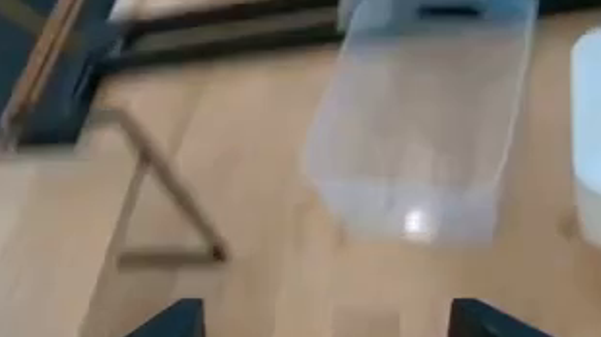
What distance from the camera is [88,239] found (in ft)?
1.243

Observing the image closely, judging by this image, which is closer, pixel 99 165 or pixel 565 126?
pixel 99 165

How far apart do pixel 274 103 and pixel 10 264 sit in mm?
309

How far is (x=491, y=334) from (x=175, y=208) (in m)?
0.508

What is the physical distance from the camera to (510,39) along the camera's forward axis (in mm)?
581

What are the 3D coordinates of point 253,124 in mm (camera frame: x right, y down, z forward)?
(-46, -41, 613)

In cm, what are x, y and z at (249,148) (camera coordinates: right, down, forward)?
(-4.9, -1.8, 59.6)

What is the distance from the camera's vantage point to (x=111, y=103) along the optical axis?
69.8 cm

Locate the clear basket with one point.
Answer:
(419, 109)

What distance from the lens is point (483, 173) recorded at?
0.506 meters

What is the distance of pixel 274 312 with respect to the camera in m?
0.482

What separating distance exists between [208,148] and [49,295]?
0.274m

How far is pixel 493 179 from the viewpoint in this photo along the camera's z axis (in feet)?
1.636

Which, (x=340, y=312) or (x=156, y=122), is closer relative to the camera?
(x=340, y=312)

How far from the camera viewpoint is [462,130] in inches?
21.14

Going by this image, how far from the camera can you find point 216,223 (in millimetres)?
551

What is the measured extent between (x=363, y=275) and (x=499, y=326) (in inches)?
15.55

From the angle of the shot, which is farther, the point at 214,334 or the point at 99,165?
the point at 214,334
